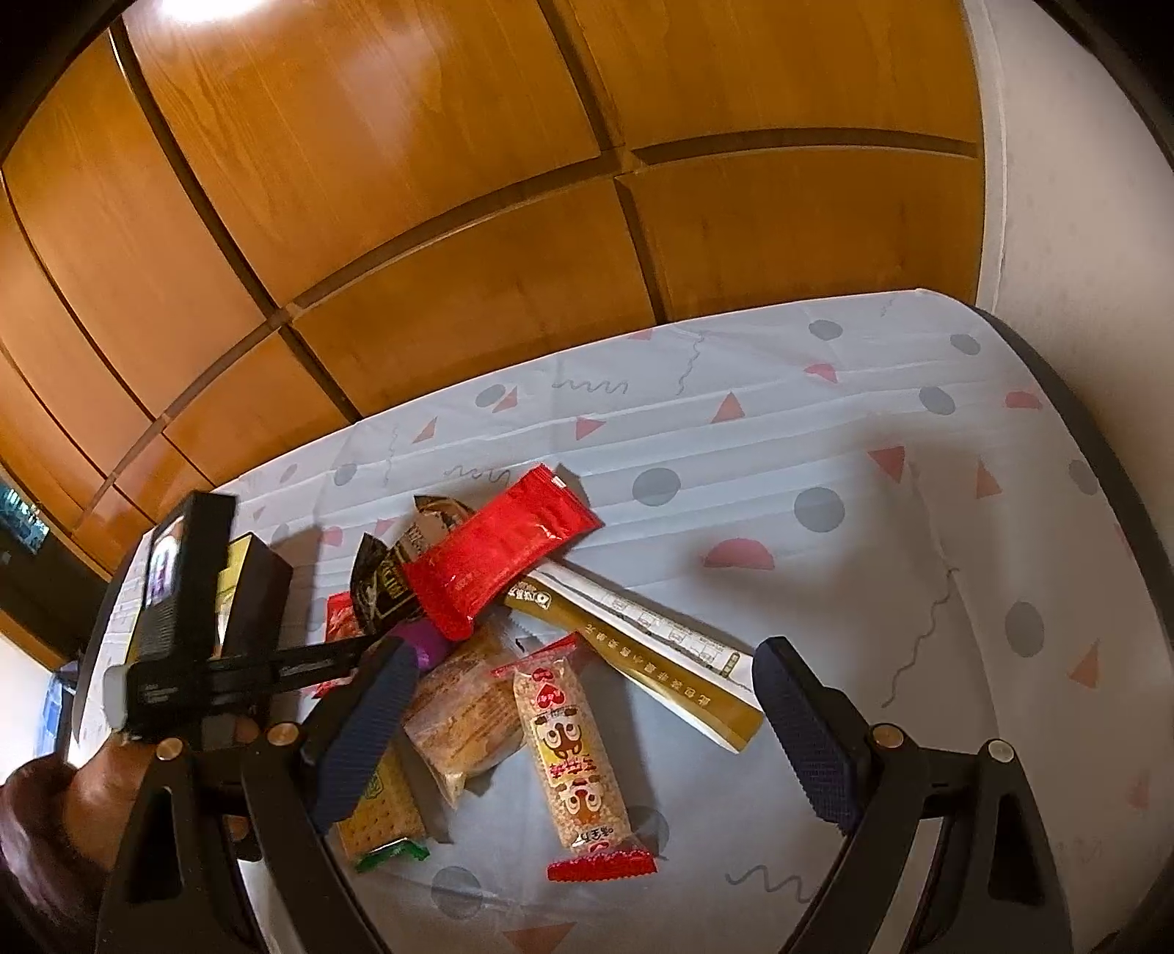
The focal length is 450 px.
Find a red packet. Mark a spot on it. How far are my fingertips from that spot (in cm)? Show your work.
Where the fingertips would meet: pixel (588, 637), depth ≈ 12.9 cm
Red packet: pixel (499, 551), depth ≈ 25.8 cm
Ahead = object depth - fingertip depth = 25.8 - 12.9 = 12.9 cm
Right of the fingertips ≈ -5.0 cm
Down from the fingertips ≈ -1.4 cm
Straight-line distance = √(ahead² + right² + down²) = √(12.9² + (-5.0)² + (-1.4)²) = 13.9 cm
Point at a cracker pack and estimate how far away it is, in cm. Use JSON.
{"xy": [378, 815], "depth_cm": 18.1}
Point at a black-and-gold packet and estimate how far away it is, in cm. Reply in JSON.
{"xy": [386, 579], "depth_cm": 27.3}
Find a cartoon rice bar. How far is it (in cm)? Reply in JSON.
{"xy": [577, 764], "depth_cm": 17.1}
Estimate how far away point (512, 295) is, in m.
0.388
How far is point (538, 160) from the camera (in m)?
0.285
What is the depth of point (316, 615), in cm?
31.0
